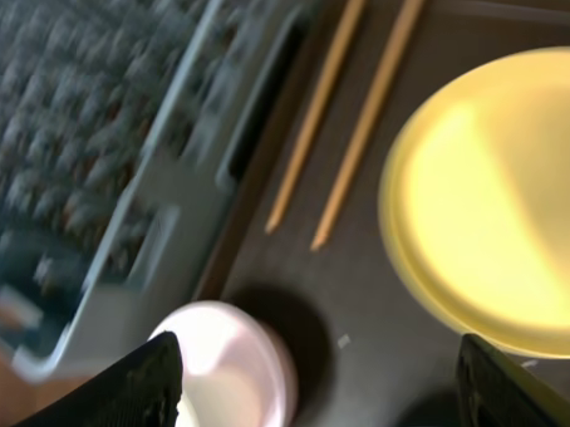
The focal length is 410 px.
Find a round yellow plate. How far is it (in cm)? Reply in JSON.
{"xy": [550, 200], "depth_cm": 24.7}
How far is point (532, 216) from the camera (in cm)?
24.9
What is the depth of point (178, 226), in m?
0.298
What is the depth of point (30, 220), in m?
0.407
